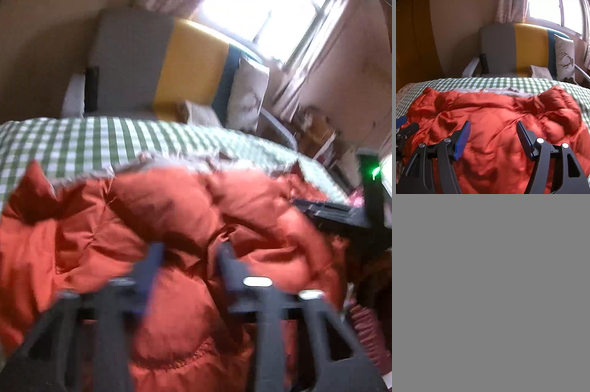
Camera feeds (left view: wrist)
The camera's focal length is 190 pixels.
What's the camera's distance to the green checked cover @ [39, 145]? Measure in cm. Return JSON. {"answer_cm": 22.4}
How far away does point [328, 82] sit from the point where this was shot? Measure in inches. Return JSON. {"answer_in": 66.1}
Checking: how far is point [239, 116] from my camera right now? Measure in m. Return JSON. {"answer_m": 1.078}
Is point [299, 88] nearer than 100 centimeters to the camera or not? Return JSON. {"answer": false}
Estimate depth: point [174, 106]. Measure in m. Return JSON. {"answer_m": 0.964}
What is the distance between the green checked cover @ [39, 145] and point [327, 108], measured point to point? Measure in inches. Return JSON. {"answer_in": 126.0}
